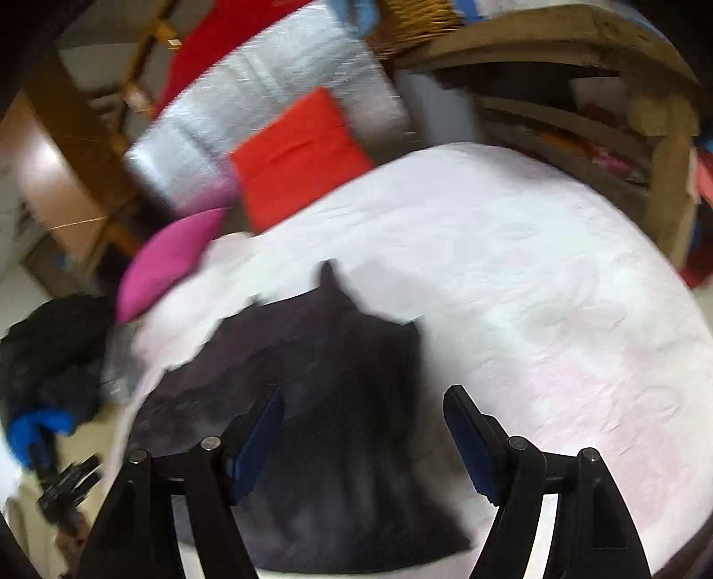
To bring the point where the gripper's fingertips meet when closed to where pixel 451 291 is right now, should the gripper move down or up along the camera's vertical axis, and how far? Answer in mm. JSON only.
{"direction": "up", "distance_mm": 59}

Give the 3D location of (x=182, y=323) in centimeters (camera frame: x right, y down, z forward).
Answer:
(-47.0, 2.8, 61.9)

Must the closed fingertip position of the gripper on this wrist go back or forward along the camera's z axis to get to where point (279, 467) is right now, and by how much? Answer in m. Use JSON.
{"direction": "forward", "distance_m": 0.038}

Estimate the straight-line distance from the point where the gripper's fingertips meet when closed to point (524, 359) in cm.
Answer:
14.7

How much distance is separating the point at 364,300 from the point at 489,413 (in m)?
0.191

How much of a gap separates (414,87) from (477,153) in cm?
53.3

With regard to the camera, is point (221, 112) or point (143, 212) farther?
point (143, 212)

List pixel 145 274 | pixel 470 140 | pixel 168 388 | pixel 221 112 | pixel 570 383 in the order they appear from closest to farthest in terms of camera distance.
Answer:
pixel 570 383, pixel 168 388, pixel 145 274, pixel 221 112, pixel 470 140

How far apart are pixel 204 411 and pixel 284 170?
0.692 metres

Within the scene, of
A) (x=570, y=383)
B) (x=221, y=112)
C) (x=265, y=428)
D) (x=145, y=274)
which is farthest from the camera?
(x=221, y=112)

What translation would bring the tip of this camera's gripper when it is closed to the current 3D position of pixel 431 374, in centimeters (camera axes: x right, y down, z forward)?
(6.1, 1.7, 10.0)

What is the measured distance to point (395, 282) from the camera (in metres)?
0.313

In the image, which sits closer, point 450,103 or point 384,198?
point 384,198

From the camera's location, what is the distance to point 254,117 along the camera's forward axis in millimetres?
710

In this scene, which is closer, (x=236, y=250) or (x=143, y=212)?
(x=236, y=250)

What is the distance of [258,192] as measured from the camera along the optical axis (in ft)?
2.427

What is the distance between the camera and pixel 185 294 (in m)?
0.610

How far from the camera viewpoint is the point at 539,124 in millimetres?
527

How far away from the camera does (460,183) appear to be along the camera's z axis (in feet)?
1.254

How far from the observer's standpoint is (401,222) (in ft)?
1.238

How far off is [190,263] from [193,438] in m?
0.516

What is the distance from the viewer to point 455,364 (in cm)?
22.2

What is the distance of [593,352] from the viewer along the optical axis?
160 mm

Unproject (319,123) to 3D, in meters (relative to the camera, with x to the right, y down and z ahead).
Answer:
(-0.116, -0.556, 0.659)

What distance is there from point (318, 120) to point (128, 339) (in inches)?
35.99

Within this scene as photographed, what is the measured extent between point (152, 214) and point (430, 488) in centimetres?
129.9

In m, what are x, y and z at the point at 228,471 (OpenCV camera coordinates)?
(-0.038, 0.046, 0.063)
